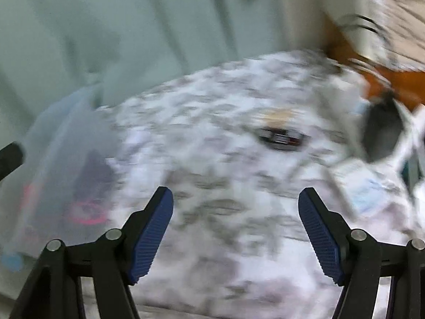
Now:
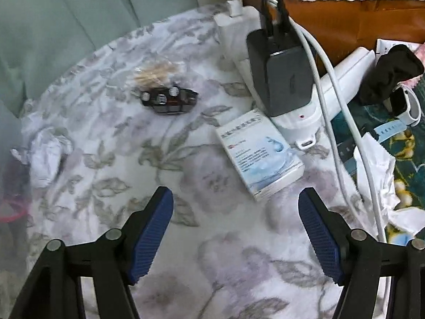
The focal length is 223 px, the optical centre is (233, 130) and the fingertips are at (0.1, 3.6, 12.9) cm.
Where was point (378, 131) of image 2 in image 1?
out of view
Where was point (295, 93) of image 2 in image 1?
[390, 149]
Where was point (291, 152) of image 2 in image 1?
[384, 190]
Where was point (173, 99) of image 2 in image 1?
[292, 140]
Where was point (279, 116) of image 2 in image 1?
[376, 164]
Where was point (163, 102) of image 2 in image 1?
[284, 141]
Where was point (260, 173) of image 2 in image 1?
[364, 204]
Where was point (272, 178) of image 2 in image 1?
[370, 208]
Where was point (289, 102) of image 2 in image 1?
[385, 155]
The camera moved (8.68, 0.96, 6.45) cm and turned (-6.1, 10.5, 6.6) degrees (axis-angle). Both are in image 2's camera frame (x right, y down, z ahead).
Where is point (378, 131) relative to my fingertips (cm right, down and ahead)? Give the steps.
Same point in image 1: out of view, so can't triangulate
Depth ≈ 22.5 cm
Right of the camera ≈ 17.2 cm
Down from the camera ≈ 0.2 cm
Offset = (right, down, depth) − fingertips = (17.2, 0.2, 22.5) − (0.1, 3.6, 12.9) = (17.1, -3.4, 9.6) cm
If I closed now, would that point be between the fingertips? no
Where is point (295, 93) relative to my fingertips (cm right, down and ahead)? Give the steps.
Same point in image 1: (390, 149)
Lens distortion: too large to triangulate
Depth ≈ 17.0 cm
Right of the camera ≈ 4.9 cm
Down from the camera ≈ -2.9 cm
Offset = (right, down, depth) − fingertips = (4.9, -2.9, 17.0) − (0.1, 3.6, 12.9) = (4.8, -6.5, 4.1) cm
If I closed now, would that point be between the fingertips? no
